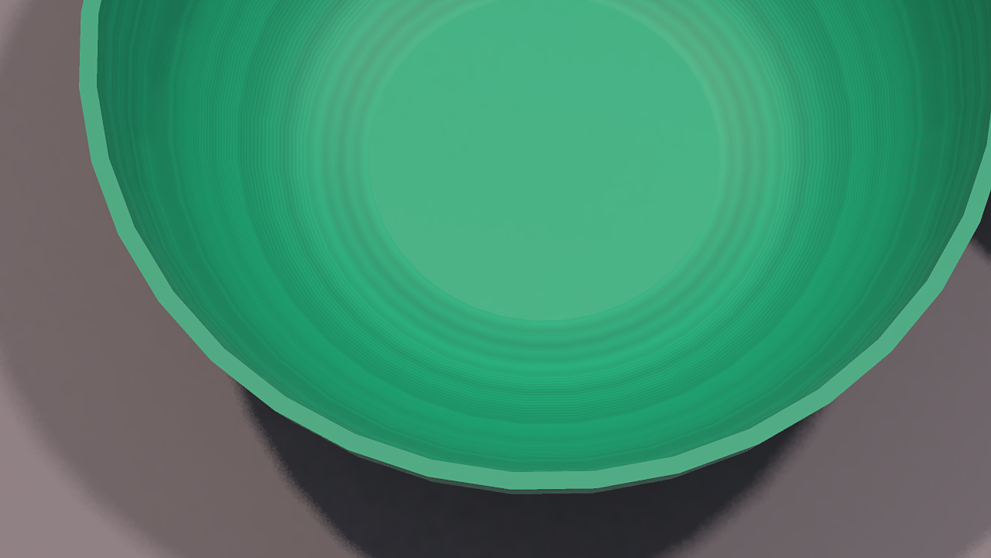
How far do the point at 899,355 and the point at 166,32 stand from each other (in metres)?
0.143

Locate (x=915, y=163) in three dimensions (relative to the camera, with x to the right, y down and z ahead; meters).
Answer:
(0.073, -0.020, 0.719)

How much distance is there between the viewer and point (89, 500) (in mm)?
727

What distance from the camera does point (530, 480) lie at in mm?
671

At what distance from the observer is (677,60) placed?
2.467 ft

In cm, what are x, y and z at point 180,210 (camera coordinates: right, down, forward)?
(-5.5, -1.2, 71.5)

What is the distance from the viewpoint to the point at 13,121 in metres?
0.753

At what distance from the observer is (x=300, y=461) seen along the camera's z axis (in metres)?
0.730

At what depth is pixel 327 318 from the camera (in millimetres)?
726

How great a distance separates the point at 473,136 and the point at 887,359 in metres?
0.085

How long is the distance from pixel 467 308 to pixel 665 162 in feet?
0.150

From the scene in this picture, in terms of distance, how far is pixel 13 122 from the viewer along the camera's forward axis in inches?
29.64

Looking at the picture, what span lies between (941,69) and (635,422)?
8.2cm

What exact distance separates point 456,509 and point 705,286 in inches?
2.37

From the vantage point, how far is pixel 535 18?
755mm

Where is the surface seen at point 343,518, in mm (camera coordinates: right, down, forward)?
(-27, 42, 726)

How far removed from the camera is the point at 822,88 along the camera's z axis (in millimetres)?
741

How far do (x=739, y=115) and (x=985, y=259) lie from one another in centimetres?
5.2
